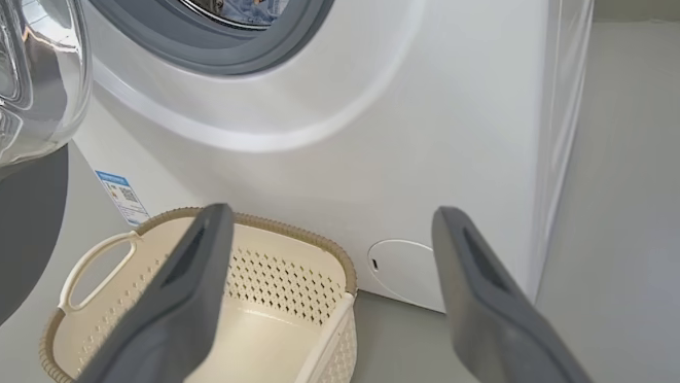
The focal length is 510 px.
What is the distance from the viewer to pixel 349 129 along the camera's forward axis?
413 millimetres

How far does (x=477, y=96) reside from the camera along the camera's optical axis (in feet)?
1.09

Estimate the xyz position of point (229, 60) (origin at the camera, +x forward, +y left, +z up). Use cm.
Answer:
(44.6, 9.9, 12.0)

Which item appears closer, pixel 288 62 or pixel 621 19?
pixel 288 62

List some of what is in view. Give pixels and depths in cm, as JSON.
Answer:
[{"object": "basket", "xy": [319, 375], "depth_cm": 39.8}]

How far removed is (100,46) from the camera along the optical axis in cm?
50.2

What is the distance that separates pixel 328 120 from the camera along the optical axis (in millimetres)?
434

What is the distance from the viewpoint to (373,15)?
35.2 cm

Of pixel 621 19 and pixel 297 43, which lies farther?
pixel 621 19

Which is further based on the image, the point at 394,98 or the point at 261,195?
the point at 261,195

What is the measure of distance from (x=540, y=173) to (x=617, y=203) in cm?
27.1

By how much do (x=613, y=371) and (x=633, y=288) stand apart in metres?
0.09

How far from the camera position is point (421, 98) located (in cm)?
35.7

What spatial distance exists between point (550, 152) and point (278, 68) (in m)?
0.23

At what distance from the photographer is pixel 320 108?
43.6 centimetres

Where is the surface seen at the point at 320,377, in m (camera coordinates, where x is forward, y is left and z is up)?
(0.399, 0.015, -0.139)

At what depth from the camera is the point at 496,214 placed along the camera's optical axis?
1.286ft

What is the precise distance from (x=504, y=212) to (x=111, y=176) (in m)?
0.51
